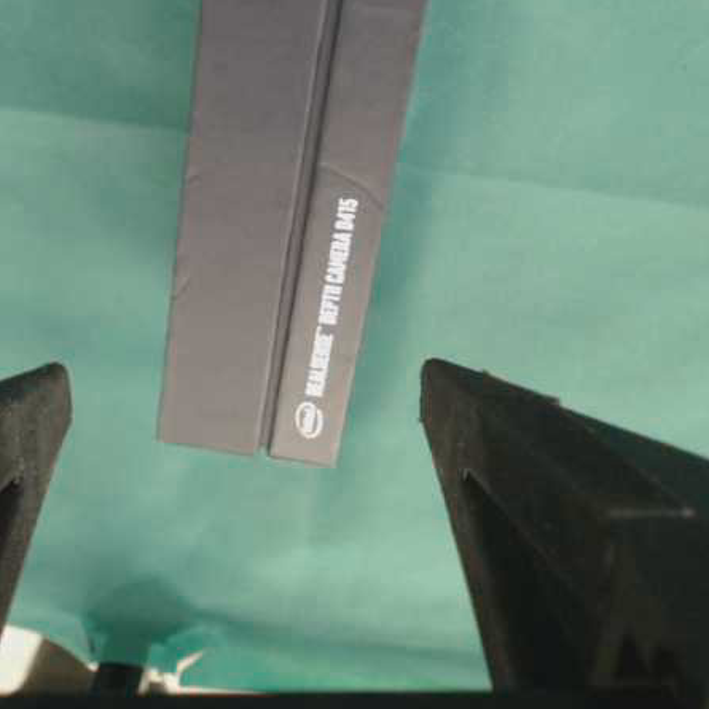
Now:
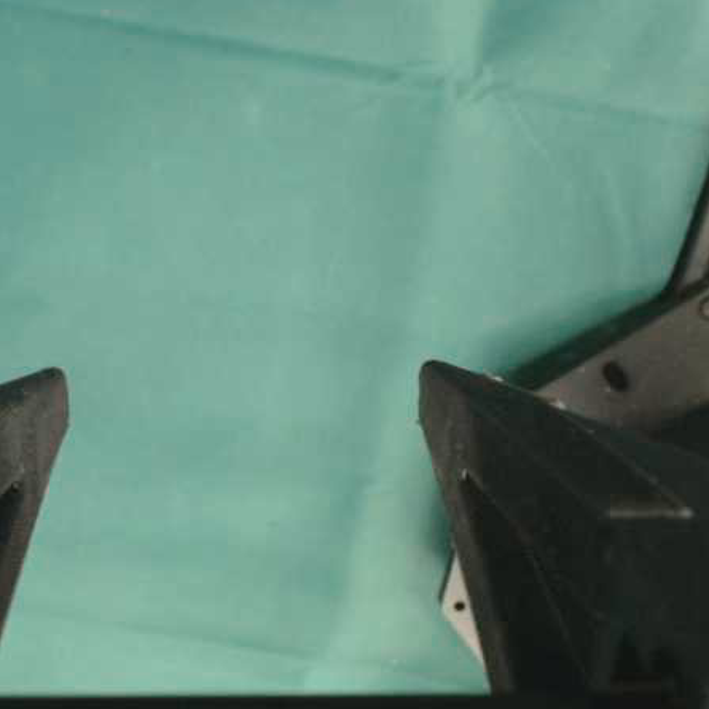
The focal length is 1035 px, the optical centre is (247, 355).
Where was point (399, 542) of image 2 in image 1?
out of view
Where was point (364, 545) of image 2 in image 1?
out of view
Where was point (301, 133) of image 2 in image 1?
out of view
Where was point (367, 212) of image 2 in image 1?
out of view
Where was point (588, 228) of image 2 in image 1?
out of view
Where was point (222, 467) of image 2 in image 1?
out of view
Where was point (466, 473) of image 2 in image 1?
on the gripper
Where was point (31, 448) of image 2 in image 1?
on the gripper
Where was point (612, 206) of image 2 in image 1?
out of view
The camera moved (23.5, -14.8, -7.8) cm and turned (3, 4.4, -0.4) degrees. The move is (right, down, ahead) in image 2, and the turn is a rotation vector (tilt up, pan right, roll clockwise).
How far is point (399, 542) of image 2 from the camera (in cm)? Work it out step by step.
In image 1: out of view, so can't triangulate
Depth by eye ≈ 41.6 cm
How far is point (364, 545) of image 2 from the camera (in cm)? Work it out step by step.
In image 1: out of view, so can't triangulate
Depth by eye ≈ 41.7 cm
